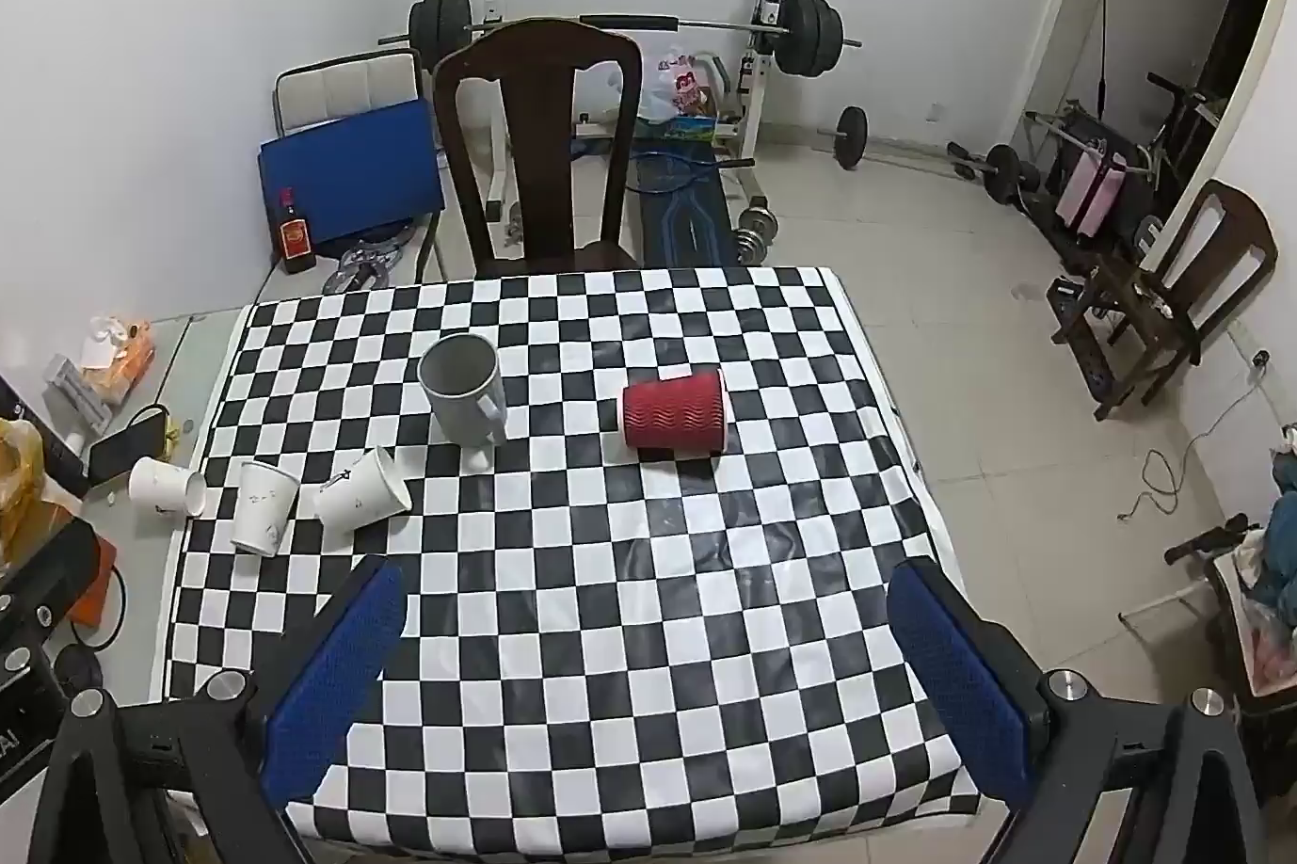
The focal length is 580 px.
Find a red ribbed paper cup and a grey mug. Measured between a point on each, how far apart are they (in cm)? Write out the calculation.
Red ribbed paper cup: pixel (680, 415), depth ≈ 57.1 cm
Grey mug: pixel (460, 369), depth ≈ 58.8 cm
Offset across the image ≈ 23.2 cm
Depth offset = 58.8 - 57.1 = 1.7 cm
Distance = sqrt(offset across the image^2 + depth offset^2) = sqrt(23.2^2 + 1.7^2) = 23.3 cm
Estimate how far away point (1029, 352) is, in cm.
176.6
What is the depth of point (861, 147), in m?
2.30
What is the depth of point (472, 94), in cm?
207.2
